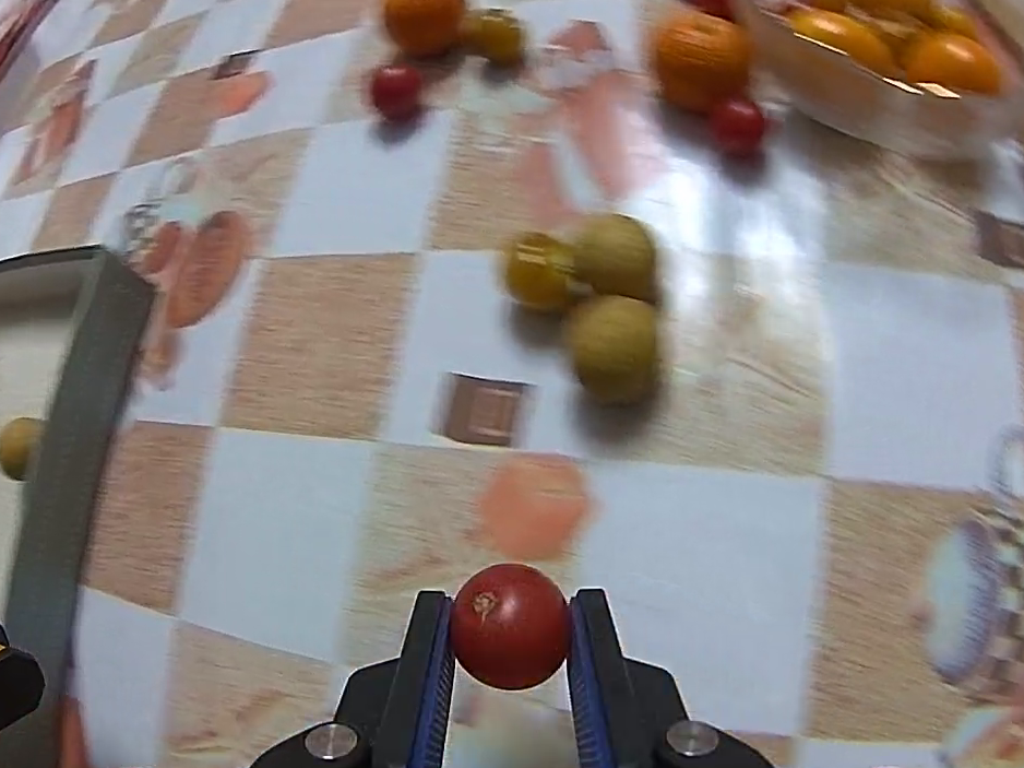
Against the red tomato at 510,628 as a reference, what is the depth of the bowl at 906,27 relative to the camera? Answer farther or closer.

Farther.

in the frame, does the bowl at 906,27 sit left or right of the red tomato at 510,628?

Right.

The bowl at 906,27 stays where it is. Does the red tomato at 510,628 need to move up or down in the image to get there?

Up.

Is the red tomato at 510,628 too wide relative to a 0.4 inches gripper opening?

Yes.

